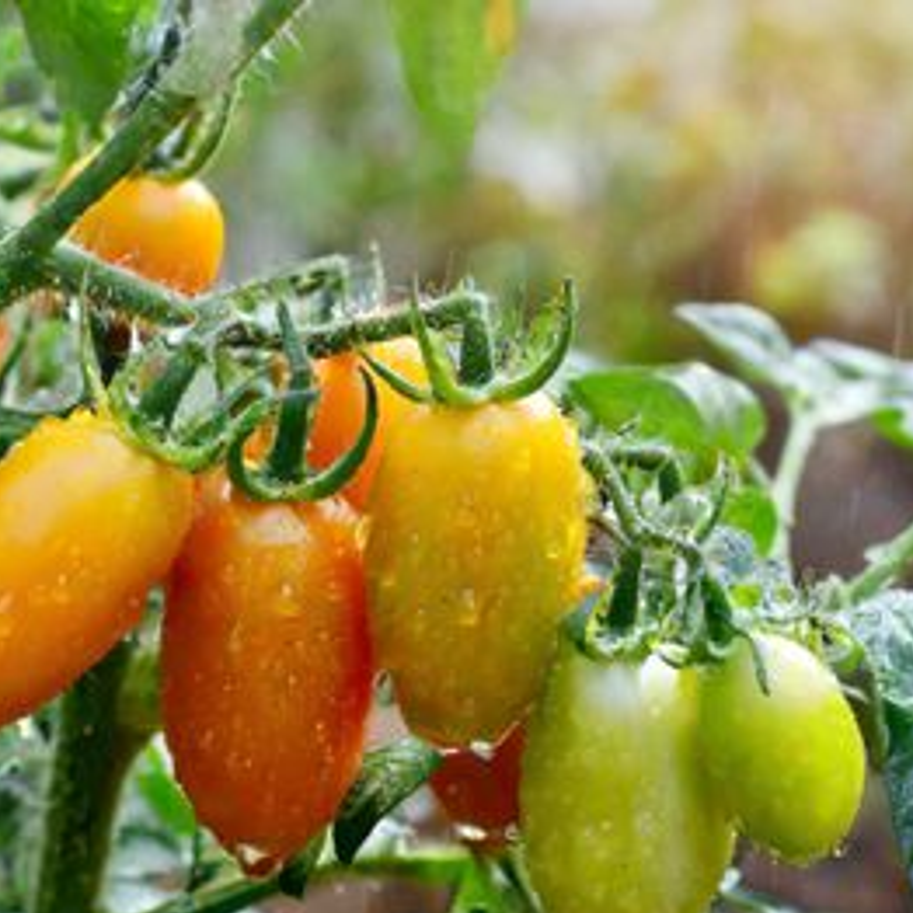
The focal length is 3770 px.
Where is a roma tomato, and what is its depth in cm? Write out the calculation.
Location: (266, 670)
Edge pixels: (259, 869), (277, 503)
Size in the image = sqrt((277 - 259)^2 + (869 - 503)^2) = 366 px
Real size ≈ 4.2 cm
Depth = focal length * real size / size in the image = 3770 * 4.2 / 366 = 43.3 cm
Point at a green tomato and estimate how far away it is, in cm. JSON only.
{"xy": [622, 810], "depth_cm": 43.6}
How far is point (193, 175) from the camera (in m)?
0.49
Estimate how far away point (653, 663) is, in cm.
44.3
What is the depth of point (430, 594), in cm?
42.7
